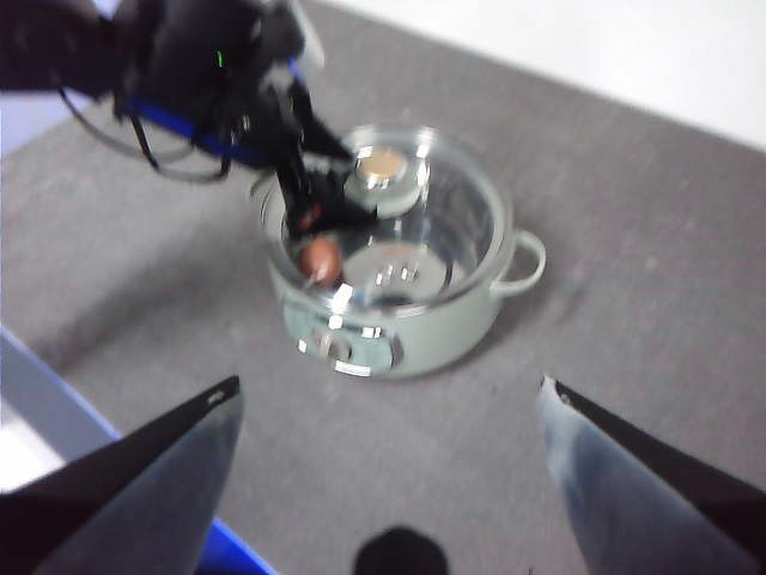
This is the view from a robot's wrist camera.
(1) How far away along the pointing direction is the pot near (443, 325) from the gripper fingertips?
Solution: Still 31 cm.
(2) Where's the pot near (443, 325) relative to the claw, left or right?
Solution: Right.
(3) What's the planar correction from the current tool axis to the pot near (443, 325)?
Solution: Go 5 cm to the right and 13 cm down.
